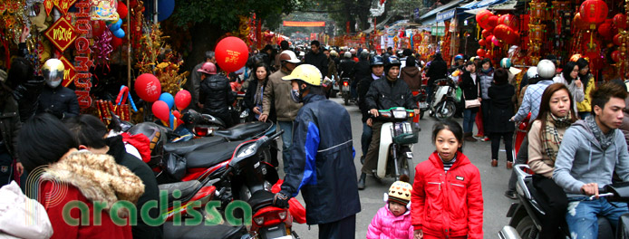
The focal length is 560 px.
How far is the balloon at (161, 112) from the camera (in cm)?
807.8
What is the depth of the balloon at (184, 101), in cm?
891.4
